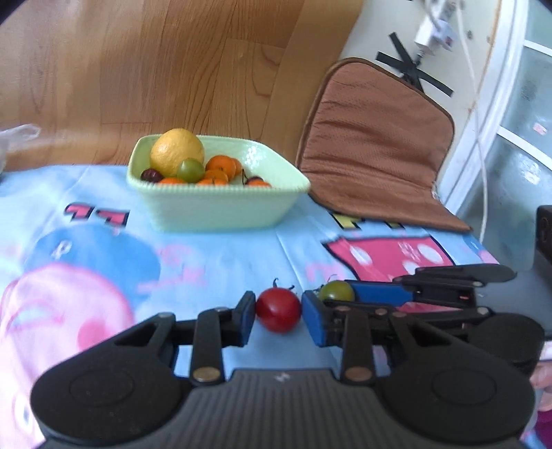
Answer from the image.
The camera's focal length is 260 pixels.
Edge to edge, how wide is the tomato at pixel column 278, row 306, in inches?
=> 1 inch.
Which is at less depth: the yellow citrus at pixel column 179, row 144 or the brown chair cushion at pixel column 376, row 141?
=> The yellow citrus.
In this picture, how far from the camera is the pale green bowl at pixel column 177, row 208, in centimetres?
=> 19 centimetres.
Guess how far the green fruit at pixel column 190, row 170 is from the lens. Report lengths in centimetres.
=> 23 centimetres.
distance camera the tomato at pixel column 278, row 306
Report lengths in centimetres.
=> 15 centimetres.
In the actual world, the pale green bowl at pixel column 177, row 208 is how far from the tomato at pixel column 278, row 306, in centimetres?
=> 11 centimetres.
